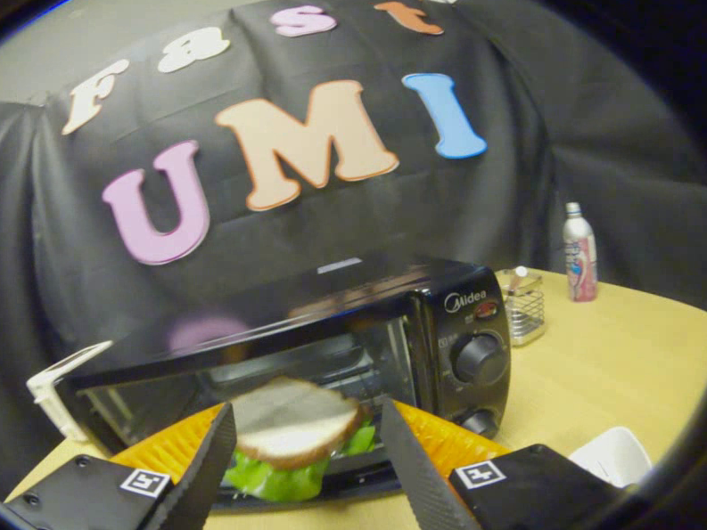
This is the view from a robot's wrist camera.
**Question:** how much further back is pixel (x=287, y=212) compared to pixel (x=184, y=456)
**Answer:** 53.8 centimeters.

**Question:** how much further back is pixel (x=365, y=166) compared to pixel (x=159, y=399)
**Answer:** 40.3 centimeters.

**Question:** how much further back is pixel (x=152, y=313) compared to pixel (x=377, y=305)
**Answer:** 43.1 centimeters.

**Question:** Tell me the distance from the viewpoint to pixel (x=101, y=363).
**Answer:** 14.5 centimeters.

